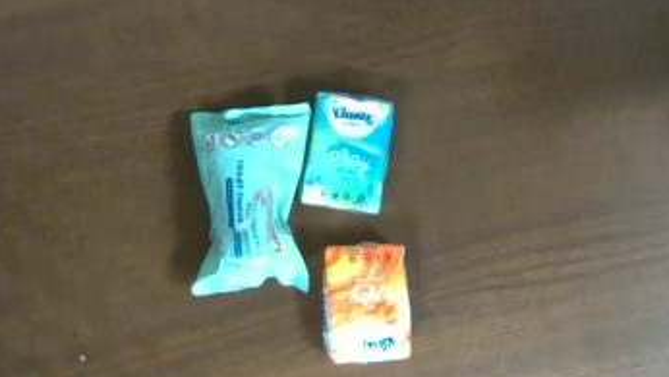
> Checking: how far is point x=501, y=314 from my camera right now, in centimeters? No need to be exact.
Relative to the camera, point x=501, y=314 sits at a depth of 43 centimeters.
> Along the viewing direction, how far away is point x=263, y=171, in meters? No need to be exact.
Measured from the camera, point x=263, y=171 is 0.39 meters away.
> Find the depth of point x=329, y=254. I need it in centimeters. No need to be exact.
The camera is separated from point x=329, y=254 by 41 centimeters.
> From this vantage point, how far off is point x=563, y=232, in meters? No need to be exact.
The distance between the lens and point x=563, y=232 is 0.44 meters.
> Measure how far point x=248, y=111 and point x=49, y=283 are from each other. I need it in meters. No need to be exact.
The distance from point x=248, y=111 to point x=49, y=283 is 0.18 meters.
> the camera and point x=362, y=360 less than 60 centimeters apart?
Yep
